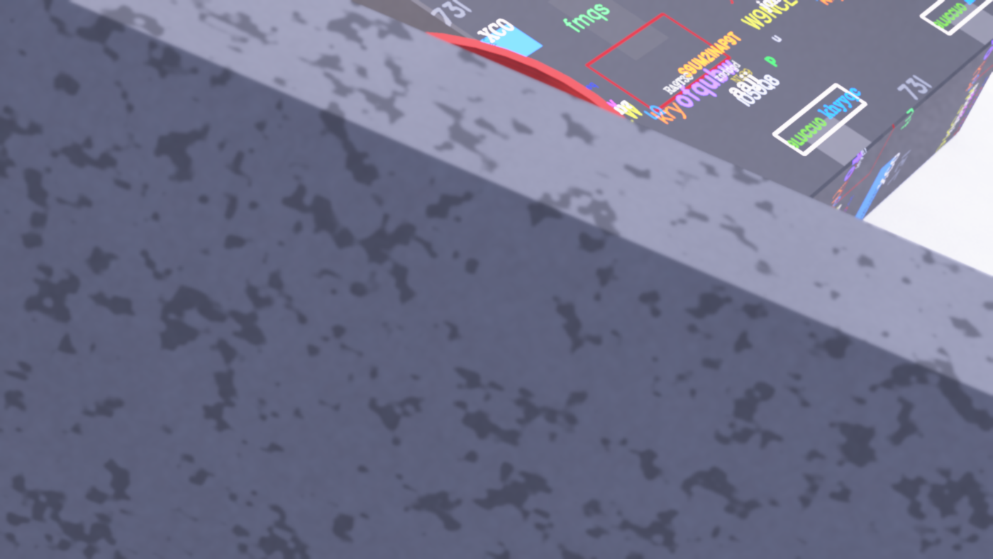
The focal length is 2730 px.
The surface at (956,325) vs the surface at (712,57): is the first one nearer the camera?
Yep.

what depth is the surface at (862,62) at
~30.5 in.

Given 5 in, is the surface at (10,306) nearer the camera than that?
Nope.

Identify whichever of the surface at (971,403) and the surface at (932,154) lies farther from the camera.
The surface at (932,154).

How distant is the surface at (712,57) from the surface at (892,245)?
~18.6 in.

